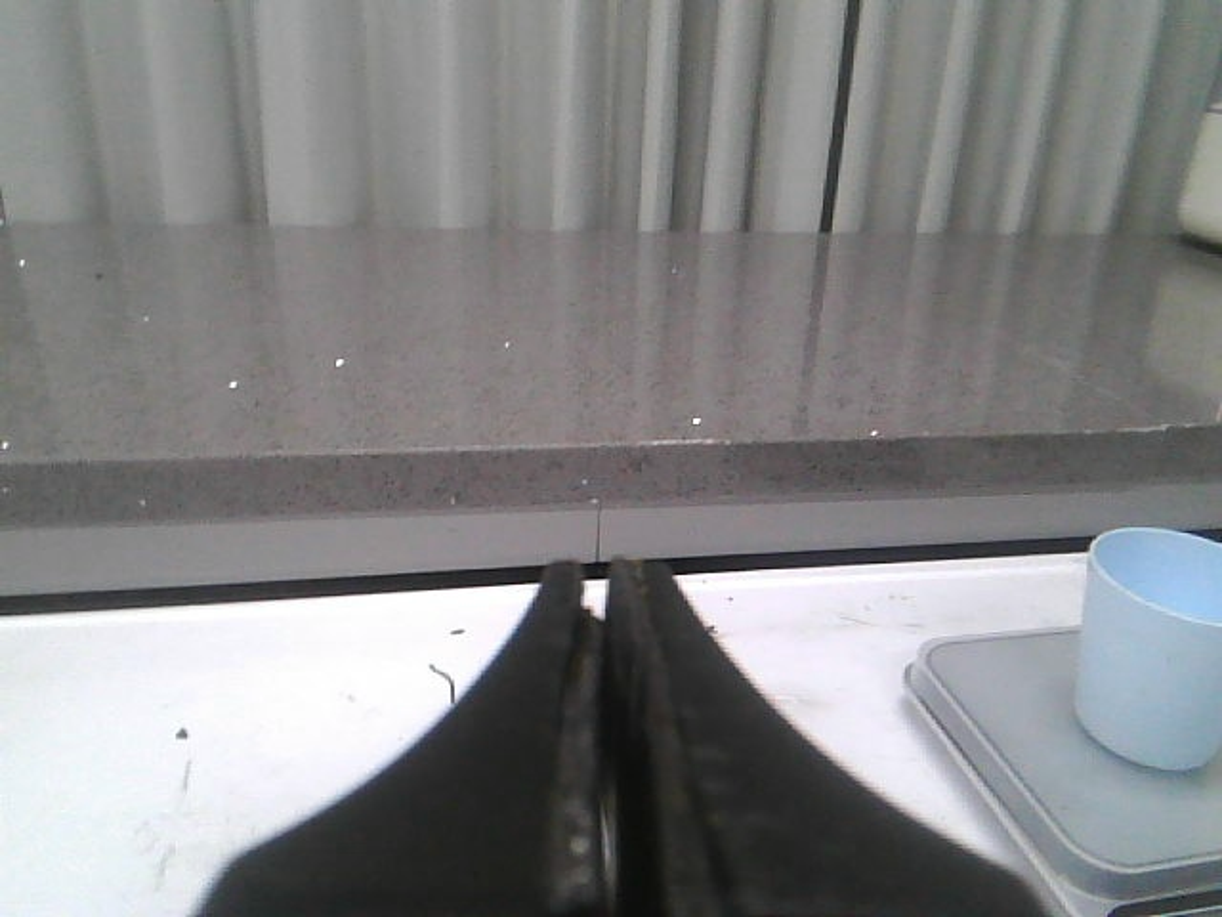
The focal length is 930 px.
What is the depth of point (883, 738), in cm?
46.7
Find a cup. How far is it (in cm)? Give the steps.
Position in the image: (1148, 696)
Edges: (1148, 528), (1148, 765)
Size in the image = 765 − 528 = 237 px
Physical size ≈ 10.1 cm
Depth = focal length × physical size ÷ size in the image = 930 × 10.1 ÷ 237 = 39.6 cm
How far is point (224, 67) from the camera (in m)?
1.018
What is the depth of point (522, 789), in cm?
6.8
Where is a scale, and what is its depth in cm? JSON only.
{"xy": [1121, 835], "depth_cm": 36.9}
